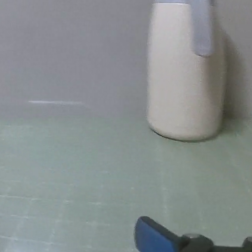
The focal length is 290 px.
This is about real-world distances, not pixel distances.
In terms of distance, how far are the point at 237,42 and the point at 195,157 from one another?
0.27 metres

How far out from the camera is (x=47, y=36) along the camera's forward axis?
553 mm

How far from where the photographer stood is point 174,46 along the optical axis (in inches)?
16.54

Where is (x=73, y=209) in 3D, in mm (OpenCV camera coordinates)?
(-55, 90, 303)

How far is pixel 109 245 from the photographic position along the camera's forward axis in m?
0.25

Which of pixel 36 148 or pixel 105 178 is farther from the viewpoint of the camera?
pixel 36 148

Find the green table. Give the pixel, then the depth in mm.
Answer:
(80, 167), 387 mm

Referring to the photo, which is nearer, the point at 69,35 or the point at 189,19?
the point at 189,19

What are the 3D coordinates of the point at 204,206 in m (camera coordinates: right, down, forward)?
(0.093, 0.088, 0.313)

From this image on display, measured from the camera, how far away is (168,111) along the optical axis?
0.46 metres

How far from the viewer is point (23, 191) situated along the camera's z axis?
327mm

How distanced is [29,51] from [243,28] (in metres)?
0.44

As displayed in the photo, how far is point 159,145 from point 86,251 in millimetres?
244

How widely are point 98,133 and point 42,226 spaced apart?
0.801ft

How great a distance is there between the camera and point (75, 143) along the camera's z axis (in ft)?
1.49

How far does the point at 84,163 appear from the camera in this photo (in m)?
0.40

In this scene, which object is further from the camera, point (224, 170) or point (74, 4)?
point (74, 4)

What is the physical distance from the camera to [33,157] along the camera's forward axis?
409 mm
